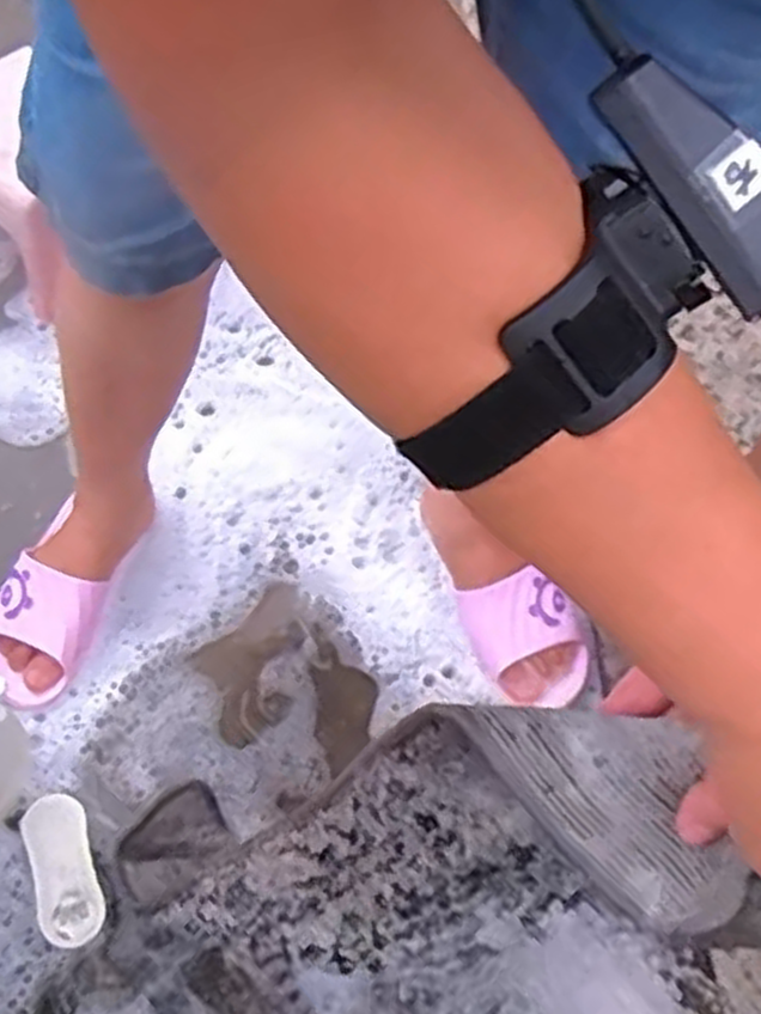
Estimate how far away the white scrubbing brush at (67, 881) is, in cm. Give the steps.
Edge pixels: (48, 793), (79, 948)
Physical size across the view ≈ 13.0 cm
Size in the image = sqrt((79 - 48)^2 + (948 - 793)^2) = 158 px
Focal length ≈ 950 px
Depth = focal length * physical size / size in the image = 950 * 13.0 / 158 = 78.2 cm
